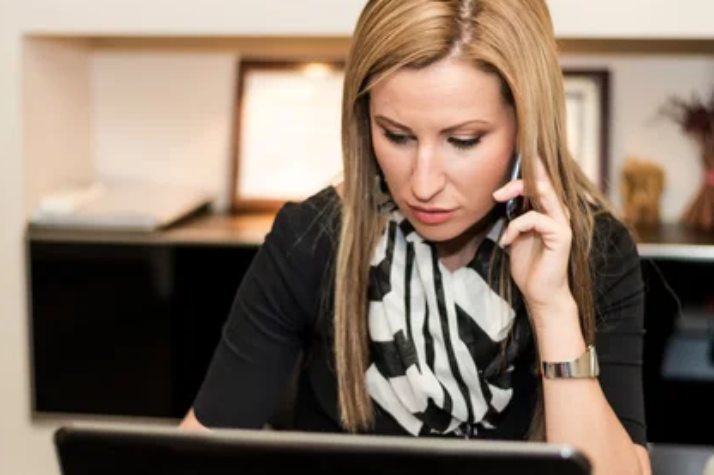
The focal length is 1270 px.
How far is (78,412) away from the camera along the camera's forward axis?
2665 mm

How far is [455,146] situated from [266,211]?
149 centimetres

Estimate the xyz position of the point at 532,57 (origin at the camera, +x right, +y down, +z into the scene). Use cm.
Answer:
(19, -19, 136)

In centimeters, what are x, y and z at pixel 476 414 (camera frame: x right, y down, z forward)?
(14, 21, 151)

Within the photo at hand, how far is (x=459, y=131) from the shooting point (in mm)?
1343

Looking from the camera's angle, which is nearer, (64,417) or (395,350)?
(395,350)

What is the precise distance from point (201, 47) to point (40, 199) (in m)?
0.50

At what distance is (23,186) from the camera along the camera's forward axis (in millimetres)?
2623

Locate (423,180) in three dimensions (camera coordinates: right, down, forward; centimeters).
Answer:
(7, -6, 133)

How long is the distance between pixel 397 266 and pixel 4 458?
4.88 feet

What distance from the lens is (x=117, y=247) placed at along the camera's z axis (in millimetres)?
2571

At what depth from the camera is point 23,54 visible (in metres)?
2.60

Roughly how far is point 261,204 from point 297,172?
4.2 inches

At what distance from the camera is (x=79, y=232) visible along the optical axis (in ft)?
8.58

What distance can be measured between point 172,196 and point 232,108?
10.2 inches

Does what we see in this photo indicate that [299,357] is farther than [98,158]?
No

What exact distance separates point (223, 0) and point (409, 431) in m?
1.24

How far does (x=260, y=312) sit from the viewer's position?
1524 millimetres

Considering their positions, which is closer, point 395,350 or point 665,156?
point 395,350

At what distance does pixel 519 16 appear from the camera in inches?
53.6

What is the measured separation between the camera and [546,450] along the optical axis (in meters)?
0.74
